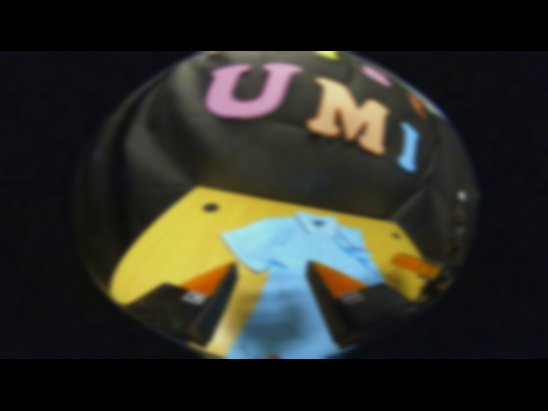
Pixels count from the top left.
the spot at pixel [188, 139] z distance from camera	36 cm
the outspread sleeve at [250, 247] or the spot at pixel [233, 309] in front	The spot at pixel [233, 309]
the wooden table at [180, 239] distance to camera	27 cm
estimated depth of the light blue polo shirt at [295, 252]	32 cm
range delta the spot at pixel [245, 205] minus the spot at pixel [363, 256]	15 cm
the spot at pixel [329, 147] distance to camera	39 cm
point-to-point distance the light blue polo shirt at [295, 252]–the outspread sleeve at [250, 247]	11 cm
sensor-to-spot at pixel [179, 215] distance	34 cm
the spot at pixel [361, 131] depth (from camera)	33 cm
